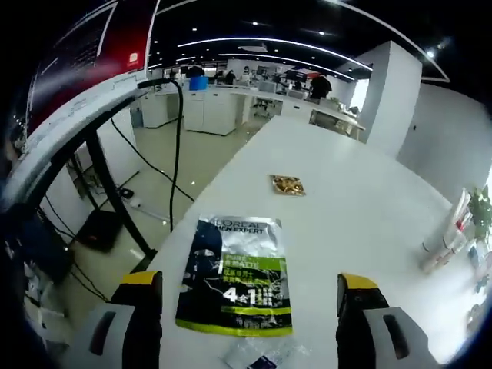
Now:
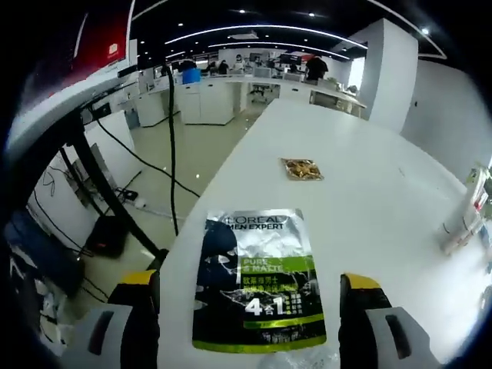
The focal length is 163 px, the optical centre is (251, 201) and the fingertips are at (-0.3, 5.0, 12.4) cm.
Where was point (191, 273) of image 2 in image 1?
[181, 262]
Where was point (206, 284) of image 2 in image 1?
[193, 272]
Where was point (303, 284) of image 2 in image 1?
[274, 281]
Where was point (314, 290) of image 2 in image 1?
[284, 287]
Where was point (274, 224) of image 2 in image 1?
[255, 229]
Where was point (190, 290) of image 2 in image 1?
[178, 276]
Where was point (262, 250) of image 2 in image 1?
[242, 249]
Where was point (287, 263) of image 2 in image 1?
[262, 262]
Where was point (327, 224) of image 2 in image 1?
[302, 234]
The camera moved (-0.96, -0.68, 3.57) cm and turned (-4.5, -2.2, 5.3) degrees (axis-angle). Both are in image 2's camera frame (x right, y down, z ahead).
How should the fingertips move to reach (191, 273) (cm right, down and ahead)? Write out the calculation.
Match in image 1: (181, 262)
Lens distortion: significant, but it mostly cancels in the depth
With the camera's turn undone = (181, 262) rotated by (4.5, 2.2, -5.3) degrees = (195, 253)
Parallax in y = 253 - 273 = -20 px
Pixels from centre = 253 - 201 = 52 px
Depth = (focal length * move down - pixels from centre * move ahead) / parallax = (163 * (-0.68) - 52 * 3.57) / (-20) = (-110.84 - 185.64) / (-20) = -296.48 / (-20) = 14.8 cm
Right of the camera ≈ -6.3 cm
Down from the camera ≈ 7.4 cm
From the fingertips = (right, down, depth) - fingertips = (-6.3, 7.4, 14.8) - (-0.3, 5.0, 12.4) = (-6.0, 2.4, 2.4) cm
Between the fingers? no
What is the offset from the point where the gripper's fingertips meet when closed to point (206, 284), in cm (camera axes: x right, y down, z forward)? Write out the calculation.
Match in image 1: (193, 272)
Lens distortion: significant, but it mostly cancels in the depth
With the camera's turn undone = (193, 272) rotated by (4.5, 2.2, -5.3) degrees = (208, 261)
Parallax in y = 261 - 284 = -23 px
Pixels from centre = 261 - 201 = 60 px
Depth = (focal length * move down - pixels from centre * move ahead) / parallax = (163 * (-0.68) - 60 * 3.57) / (-23) = (-110.84 - 214.2) / (-23) = -325.04 / (-23) = 14.1 cm
Right of the camera ≈ -4.5 cm
Down from the camera ≈ 8.2 cm
From the fingertips = (right, down, depth) - fingertips = (-4.5, 8.2, 14.1) - (-0.3, 5.0, 12.4) = (-4.2, 3.2, 1.7) cm
Between the fingers? no
